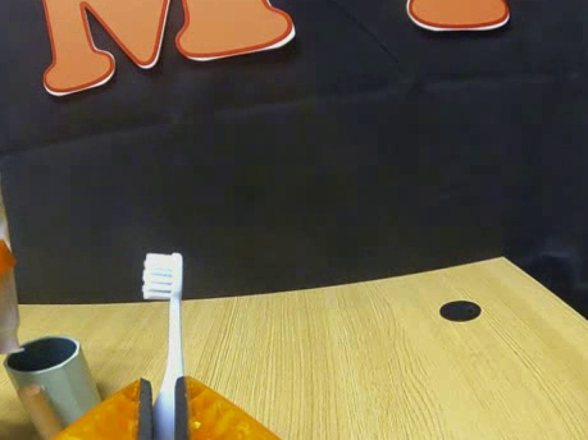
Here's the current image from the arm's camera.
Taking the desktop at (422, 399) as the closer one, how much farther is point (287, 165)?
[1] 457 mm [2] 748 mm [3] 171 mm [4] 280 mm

3

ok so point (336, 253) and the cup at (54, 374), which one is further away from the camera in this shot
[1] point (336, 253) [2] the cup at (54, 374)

1

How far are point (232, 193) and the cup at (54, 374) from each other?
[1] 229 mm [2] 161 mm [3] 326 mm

3

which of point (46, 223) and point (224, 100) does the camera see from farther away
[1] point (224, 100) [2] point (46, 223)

2

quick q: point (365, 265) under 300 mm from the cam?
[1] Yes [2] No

2

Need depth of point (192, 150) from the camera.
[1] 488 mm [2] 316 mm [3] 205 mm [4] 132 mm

1

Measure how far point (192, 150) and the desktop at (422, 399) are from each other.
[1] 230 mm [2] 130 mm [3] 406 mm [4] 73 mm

3

